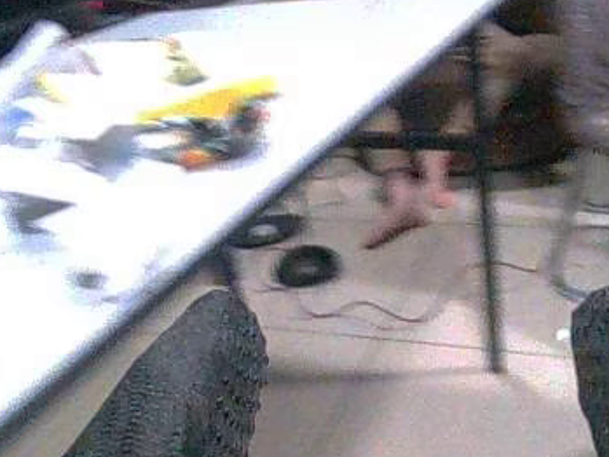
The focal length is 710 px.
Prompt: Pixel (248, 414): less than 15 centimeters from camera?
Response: Yes.

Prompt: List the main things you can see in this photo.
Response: White table, blurry clutter, dark table leg, cables, black rings, tiled floor, dark gripper fingers

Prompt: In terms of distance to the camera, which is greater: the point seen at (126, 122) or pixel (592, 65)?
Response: Pixel (592, 65).

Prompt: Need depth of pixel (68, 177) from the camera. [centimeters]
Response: 46.7 centimeters.

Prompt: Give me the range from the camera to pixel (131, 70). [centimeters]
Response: 62.1 centimeters.

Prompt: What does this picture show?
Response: It shows a blurry view from a gripper beside a cluttered white table, looking down past its edge to a pale tiled floor with cables and black rings on it.

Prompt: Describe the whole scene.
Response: A white tabletop with a blurry, overexposed jumble of items, including something yellow, fills the upper left. Beyond its edge is a pale tiled floor with a dark table leg, thin cables, two black ring-shaped objects and what looks like a person's bare feet. Two dark, textured gripper fingers show at the bottom and right edges.

